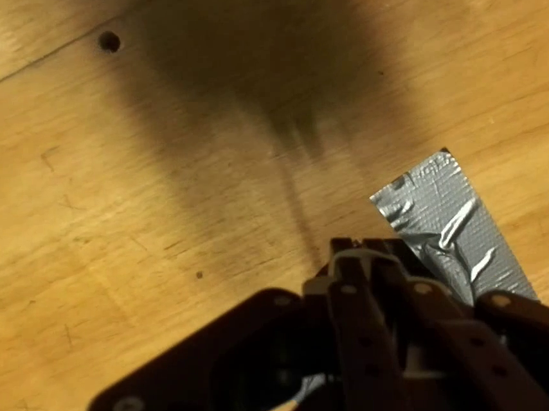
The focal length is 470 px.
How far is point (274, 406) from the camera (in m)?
0.118
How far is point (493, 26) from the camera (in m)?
0.229
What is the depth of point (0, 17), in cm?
21.8
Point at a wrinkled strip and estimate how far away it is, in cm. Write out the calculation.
Location: (428, 203)
Endpoints: (426, 265), (492, 221)
Span in the image = sqrt((492 - 426)**2 + (265 - 221)**2) = 79 px
Actual span ~ 4.5 cm
Distance from the camera = focal length * actual span / span in the image = 470 * 4.5 / 79 = 26.8 cm
